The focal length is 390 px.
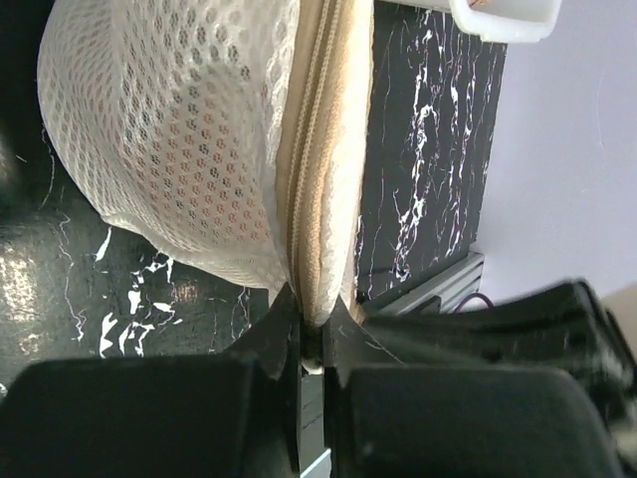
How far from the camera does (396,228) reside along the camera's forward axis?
454 millimetres

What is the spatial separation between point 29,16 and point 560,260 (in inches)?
28.94

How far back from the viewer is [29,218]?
178mm

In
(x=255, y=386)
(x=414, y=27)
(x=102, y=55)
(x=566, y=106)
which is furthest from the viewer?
(x=566, y=106)

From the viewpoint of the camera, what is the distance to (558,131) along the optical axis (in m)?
0.61

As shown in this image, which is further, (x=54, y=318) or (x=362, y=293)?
(x=362, y=293)

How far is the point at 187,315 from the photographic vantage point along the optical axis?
0.26 metres

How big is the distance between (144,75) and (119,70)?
0.049 feet

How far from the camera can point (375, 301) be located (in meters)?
0.46

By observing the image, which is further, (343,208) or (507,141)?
(507,141)

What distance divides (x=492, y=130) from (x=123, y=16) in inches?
24.32

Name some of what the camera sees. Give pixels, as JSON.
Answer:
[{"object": "mesh", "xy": [204, 189]}]

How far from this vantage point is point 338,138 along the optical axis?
10.2 centimetres

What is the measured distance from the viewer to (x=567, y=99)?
23.38 inches

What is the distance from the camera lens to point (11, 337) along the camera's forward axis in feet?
0.60

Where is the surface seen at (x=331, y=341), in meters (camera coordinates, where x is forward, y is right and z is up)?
(0.089, 0.003, -0.023)

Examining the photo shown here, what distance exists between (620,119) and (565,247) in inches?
8.20

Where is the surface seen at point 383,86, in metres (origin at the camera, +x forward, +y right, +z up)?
(0.369, 0.061, 0.149)
